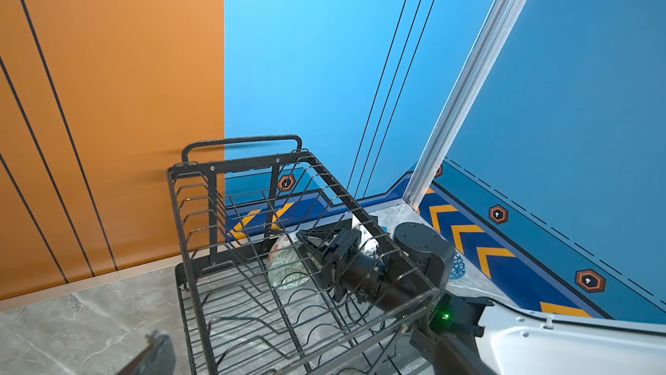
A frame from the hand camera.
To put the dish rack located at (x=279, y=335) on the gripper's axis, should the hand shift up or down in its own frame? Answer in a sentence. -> In gripper coordinates, pointing straight at the dish rack located at (x=279, y=335) requires the gripper to move down.
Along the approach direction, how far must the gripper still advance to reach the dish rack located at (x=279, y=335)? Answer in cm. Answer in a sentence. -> Counting only the direction the gripper points, the dish rack located at (x=279, y=335) is ahead of the jaw tips by 24.1 cm.
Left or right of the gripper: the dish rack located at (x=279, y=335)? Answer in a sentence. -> Measured against the claw, the dish rack located at (x=279, y=335) lies left.
